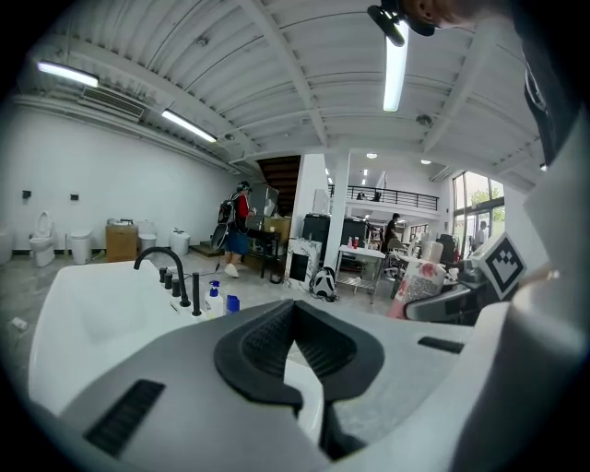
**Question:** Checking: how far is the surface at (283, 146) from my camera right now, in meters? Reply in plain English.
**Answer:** 2.84 m or so.

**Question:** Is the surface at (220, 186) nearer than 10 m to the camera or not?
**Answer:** Yes

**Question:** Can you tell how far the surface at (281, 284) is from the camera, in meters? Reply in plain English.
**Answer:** Estimated at 2.34 m.

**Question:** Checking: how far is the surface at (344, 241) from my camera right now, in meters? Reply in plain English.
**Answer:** Looks like 2.66 m.

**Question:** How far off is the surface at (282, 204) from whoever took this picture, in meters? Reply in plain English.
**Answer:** Depth: 5.05 m.

